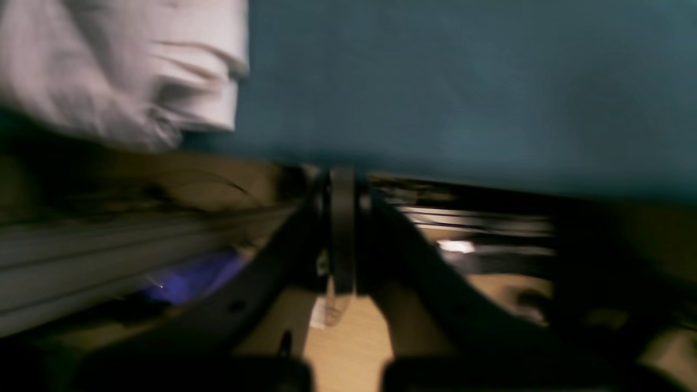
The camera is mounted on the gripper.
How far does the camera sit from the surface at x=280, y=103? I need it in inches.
8.5 inches.
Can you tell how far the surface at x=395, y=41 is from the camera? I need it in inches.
7.8 inches.
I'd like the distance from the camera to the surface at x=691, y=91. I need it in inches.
6.9 inches.
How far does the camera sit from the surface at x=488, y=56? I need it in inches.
7.5 inches.
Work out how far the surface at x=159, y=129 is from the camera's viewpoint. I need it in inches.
9.0 inches.
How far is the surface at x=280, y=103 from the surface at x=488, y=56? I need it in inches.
5.6 inches.
